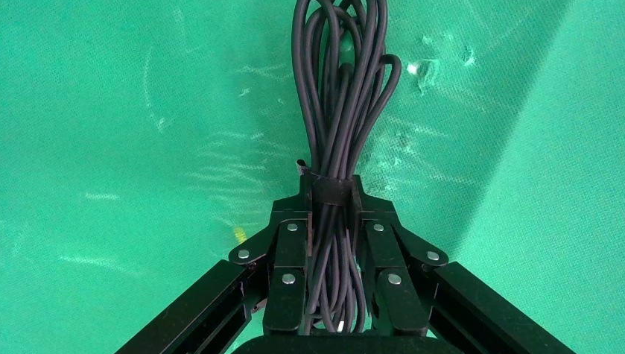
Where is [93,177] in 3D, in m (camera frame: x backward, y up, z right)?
(-0.181, 0.000, -0.123)

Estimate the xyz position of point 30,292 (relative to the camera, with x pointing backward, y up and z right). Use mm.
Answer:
(-201, -73, -177)

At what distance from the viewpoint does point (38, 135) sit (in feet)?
0.578

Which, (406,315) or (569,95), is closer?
(406,315)

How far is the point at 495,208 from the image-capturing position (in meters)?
0.171

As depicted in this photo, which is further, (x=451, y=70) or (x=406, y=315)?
(x=451, y=70)

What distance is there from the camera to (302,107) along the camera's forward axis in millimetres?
145

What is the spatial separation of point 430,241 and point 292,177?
8.4 cm

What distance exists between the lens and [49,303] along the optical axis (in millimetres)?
202

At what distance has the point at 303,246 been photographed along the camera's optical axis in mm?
109

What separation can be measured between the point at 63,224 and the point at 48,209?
12mm

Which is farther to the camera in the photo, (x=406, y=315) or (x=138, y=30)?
(x=138, y=30)

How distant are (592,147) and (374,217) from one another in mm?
125

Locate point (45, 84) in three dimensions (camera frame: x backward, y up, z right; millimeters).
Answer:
(-169, 49, -141)

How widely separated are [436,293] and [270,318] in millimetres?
53

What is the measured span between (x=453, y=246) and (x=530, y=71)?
0.315 ft

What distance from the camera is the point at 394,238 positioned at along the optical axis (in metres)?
0.112

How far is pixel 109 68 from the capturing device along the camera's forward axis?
0.166m

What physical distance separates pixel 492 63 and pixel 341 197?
0.319ft

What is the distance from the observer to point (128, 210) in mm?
184

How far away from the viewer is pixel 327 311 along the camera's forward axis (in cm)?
15.6
